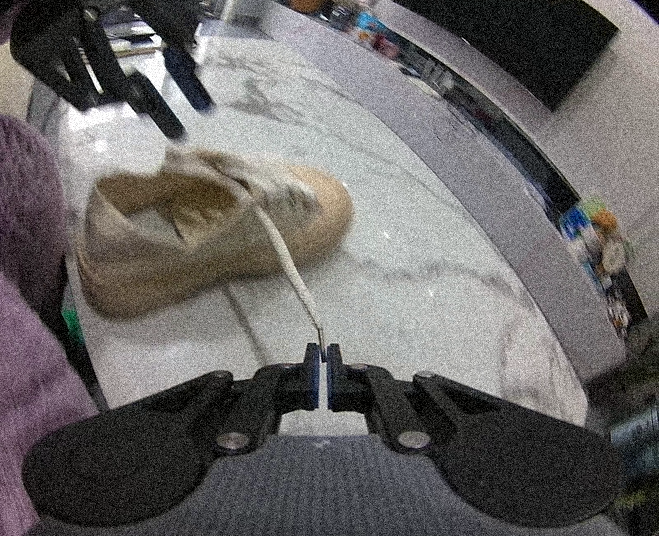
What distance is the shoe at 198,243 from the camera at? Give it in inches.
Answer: about 6.8 inches
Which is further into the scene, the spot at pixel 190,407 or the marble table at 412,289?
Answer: the marble table at 412,289
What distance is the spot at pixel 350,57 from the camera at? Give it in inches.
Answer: about 61.0 inches
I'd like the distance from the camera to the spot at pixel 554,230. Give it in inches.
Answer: about 44.4 inches
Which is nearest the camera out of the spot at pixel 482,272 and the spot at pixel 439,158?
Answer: the spot at pixel 482,272
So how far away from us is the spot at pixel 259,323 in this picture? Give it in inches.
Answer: about 9.6 inches
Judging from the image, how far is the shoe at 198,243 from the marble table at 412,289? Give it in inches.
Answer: about 9.6 inches
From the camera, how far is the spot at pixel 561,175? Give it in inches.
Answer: about 48.2 inches
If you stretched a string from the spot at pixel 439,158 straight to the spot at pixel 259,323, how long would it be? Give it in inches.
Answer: about 59.4 inches
